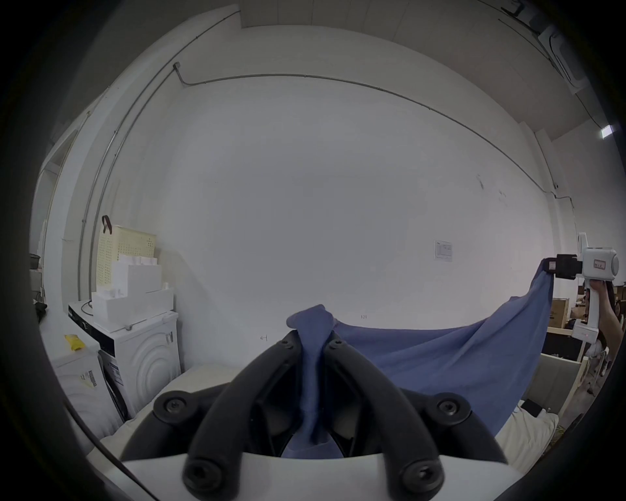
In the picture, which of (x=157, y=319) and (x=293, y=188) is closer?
(x=157, y=319)

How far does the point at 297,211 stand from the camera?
1.192 metres

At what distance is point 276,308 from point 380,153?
1.394m

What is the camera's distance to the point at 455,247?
128.1cm

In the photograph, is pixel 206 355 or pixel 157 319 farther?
pixel 206 355

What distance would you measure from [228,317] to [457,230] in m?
1.938

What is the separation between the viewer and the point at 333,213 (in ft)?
3.970

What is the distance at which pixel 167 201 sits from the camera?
1.136 metres

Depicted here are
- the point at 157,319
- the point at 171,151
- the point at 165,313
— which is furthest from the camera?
the point at 171,151

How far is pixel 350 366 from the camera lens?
0.067m

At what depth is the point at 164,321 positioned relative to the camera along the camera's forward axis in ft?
2.643

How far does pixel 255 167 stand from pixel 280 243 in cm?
59.3

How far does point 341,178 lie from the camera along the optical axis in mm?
1240

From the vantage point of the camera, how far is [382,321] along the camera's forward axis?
1.168m

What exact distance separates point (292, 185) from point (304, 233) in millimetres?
350

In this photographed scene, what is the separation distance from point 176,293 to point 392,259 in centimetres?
156.6

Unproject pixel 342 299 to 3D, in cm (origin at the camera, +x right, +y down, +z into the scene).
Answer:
(19.0, 31.4, 116.1)

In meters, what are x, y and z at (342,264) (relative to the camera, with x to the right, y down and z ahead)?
(0.185, 0.088, 1.183)

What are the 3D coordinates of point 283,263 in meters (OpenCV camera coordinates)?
(-0.191, 0.077, 1.155)

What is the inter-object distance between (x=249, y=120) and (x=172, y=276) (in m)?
1.371

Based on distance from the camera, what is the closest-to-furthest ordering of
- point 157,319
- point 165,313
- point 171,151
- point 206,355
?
point 157,319
point 165,313
point 206,355
point 171,151

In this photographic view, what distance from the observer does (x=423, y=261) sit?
1.241m
